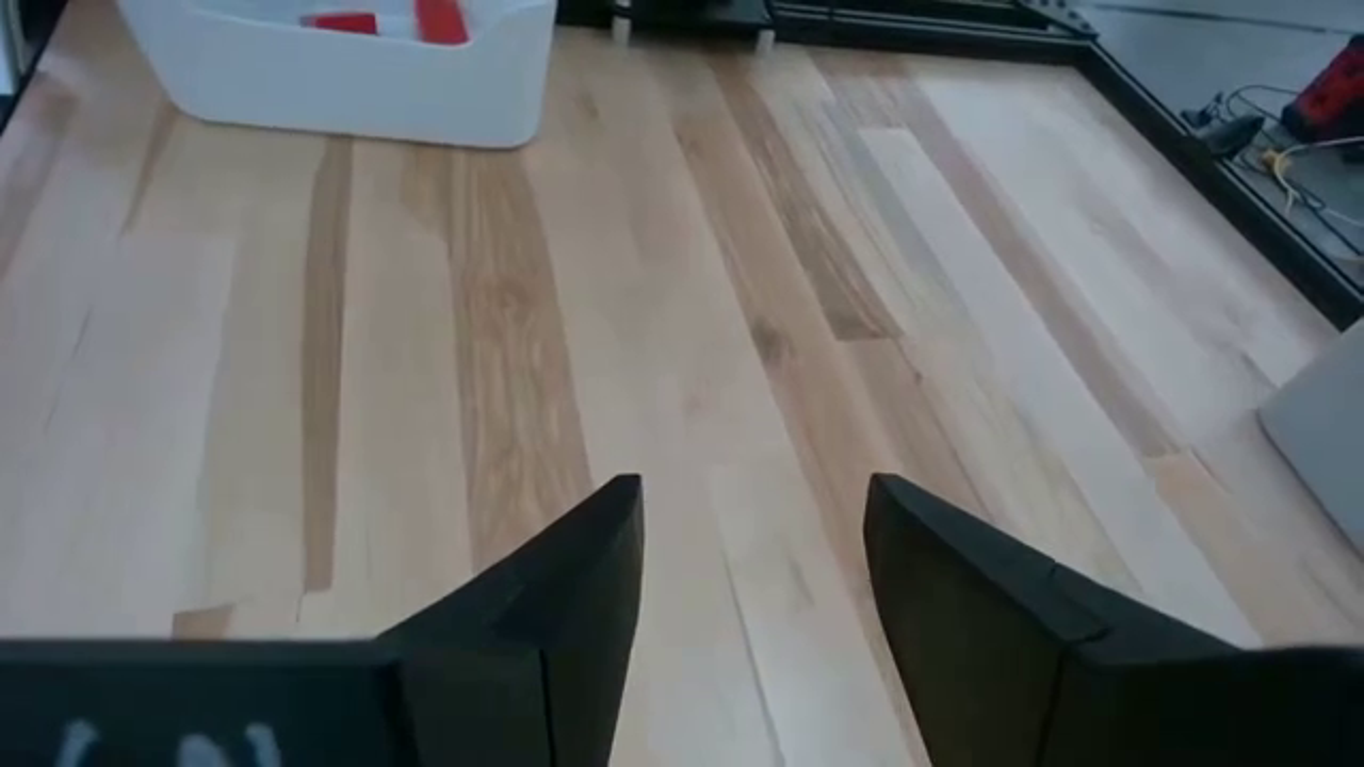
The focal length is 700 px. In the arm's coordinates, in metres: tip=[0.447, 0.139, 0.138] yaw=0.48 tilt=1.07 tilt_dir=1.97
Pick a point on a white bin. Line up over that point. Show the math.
White bin: at (252, 71)
Spot straight below the gripper: (658, 738)
Gap right in the image ≈ -0.205 m
Gap up in the image ≈ 0.264 m
Image right, in the arm's axes = (cos(yaw), sin(yaw)) = (cos(0.48), sin(0.48)) = (0.887, 0.462)
Image up, in the arm's axes = (-sin(yaw), cos(yaw)) = (-0.462, 0.887)
Move = gap right × image right + gap up × image up = -0.205 × (0.887, 0.462) + 0.264 × (-0.462, 0.887) = (-0.304, 0.139) m
New position = tip + move = (0.447, 0.139) + (-0.304, 0.139) = (0.143, 0.278) m
Length of the move = √((-0.304)² + 0.139²) = 0.334 m
Lined up to begin with (within 0.02 m)? 0.334 ≥ 0.02, so no
